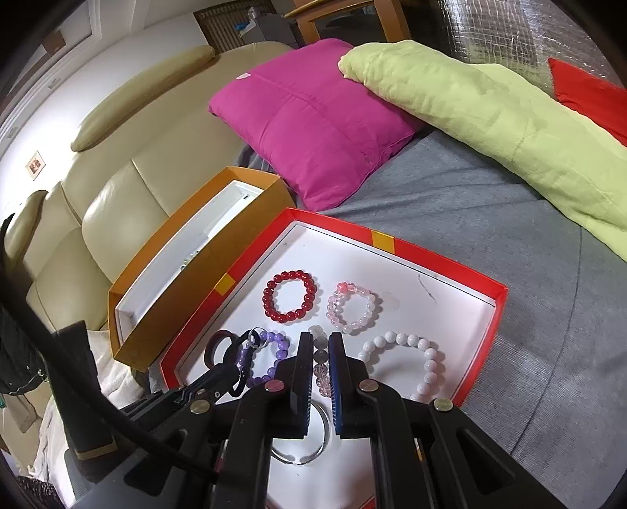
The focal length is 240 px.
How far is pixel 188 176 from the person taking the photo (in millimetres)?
420

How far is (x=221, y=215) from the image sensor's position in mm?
398

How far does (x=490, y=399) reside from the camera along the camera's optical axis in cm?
12.9

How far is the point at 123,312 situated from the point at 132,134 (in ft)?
1.408

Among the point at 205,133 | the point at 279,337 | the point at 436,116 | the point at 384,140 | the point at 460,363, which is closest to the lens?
the point at 460,363

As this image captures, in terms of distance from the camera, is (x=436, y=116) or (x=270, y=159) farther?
(x=270, y=159)

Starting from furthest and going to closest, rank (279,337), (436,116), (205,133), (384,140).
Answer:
(205,133) > (384,140) > (436,116) > (279,337)

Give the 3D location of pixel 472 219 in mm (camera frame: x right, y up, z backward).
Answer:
(171, 62, -221)

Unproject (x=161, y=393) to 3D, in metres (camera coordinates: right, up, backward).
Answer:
(-0.135, -0.102, -0.158)

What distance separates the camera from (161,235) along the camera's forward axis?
38.1 centimetres

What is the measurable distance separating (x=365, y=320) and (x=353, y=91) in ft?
1.106

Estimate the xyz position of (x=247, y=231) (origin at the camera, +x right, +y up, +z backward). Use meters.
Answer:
(-0.094, 0.059, -0.311)

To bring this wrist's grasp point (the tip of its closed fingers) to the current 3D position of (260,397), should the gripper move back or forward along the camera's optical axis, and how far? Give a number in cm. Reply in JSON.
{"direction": "back", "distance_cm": 6.2}

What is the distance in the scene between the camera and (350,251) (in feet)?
0.814

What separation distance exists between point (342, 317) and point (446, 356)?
0.311ft

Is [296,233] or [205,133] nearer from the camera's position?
[296,233]

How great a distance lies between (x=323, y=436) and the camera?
153mm

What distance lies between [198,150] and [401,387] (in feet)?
1.796

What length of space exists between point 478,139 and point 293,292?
290mm

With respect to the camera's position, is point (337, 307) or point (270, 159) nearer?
point (337, 307)

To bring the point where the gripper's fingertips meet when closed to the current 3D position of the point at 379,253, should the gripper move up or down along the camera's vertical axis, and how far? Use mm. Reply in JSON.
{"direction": "up", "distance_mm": 59}

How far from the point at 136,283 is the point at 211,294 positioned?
0.208 metres

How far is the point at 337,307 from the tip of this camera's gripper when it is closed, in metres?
0.089

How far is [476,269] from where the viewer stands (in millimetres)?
194

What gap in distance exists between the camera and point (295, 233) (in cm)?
30.2

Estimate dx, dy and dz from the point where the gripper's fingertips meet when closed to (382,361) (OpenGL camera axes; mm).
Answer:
(49, -29, -43)

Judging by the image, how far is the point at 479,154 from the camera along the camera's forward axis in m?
0.266
